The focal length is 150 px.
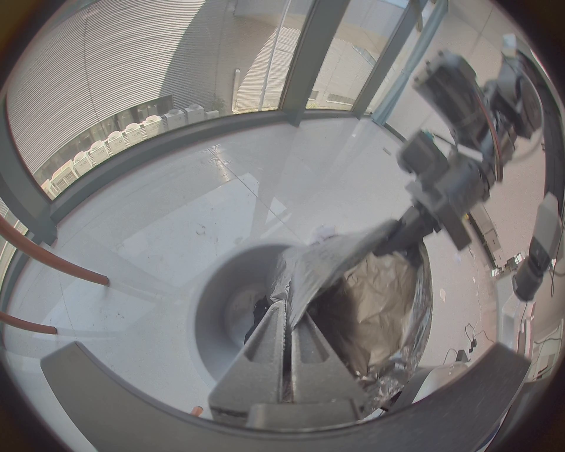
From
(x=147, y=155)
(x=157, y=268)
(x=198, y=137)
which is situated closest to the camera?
(x=157, y=268)

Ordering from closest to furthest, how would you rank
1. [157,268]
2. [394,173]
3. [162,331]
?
[162,331] < [157,268] < [394,173]

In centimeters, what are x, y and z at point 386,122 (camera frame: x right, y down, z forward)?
(202.2, -201.9, 226.1)

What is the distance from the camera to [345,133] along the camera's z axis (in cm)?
120.7

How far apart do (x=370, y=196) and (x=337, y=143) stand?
504 millimetres

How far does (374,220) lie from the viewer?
68.5 cm

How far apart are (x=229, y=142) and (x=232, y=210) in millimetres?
406

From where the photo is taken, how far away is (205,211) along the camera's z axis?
462 millimetres

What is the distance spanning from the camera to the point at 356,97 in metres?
1.539

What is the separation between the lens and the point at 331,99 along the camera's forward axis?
1.246 meters

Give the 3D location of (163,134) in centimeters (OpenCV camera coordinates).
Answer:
(-52.4, -41.2, 50.7)

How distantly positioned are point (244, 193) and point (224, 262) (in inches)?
15.76

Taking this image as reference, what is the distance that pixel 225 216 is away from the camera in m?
0.474

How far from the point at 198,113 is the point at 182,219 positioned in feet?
1.792

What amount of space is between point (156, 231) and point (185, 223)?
3.78 inches

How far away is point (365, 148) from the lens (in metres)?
1.169

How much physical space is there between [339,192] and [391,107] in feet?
9.068

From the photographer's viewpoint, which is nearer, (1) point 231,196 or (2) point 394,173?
(1) point 231,196

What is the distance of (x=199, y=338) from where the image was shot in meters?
0.145

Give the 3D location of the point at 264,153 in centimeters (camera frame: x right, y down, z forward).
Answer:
(-8.5, -35.2, 69.1)

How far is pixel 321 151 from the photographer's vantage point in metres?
0.866

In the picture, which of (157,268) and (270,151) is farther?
(270,151)
